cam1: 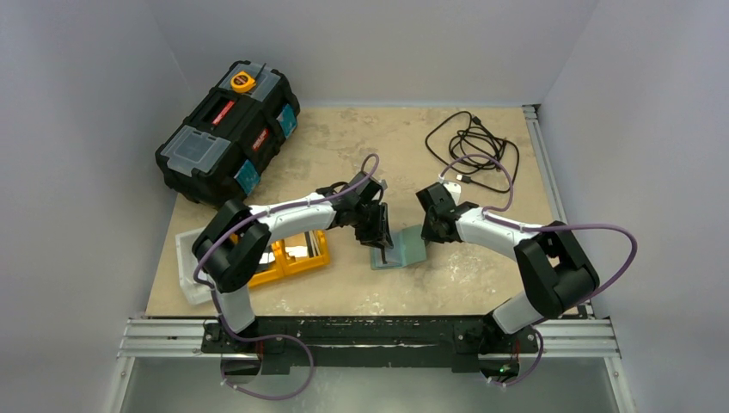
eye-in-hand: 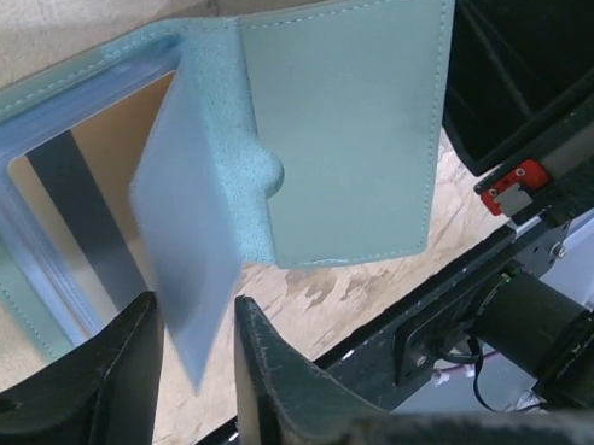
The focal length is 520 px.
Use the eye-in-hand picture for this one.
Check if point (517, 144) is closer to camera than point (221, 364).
yes

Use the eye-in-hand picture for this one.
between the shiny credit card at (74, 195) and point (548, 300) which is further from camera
point (548, 300)

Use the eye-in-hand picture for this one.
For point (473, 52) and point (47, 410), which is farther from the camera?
point (473, 52)

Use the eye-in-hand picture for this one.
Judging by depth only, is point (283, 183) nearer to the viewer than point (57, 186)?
no

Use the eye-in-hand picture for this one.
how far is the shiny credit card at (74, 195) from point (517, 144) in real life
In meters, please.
0.127m

